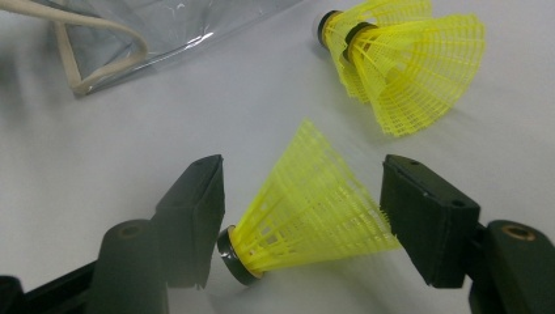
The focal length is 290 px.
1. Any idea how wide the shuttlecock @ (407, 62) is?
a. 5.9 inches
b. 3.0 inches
b
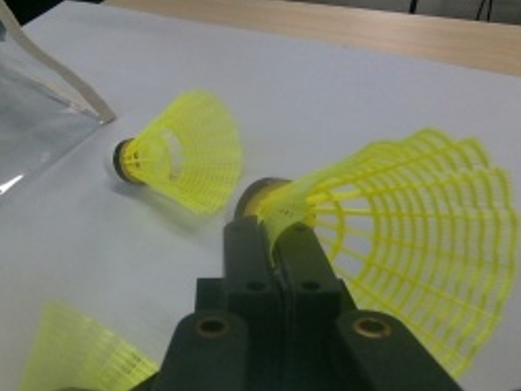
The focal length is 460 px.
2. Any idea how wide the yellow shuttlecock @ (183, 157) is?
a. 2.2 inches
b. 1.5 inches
a
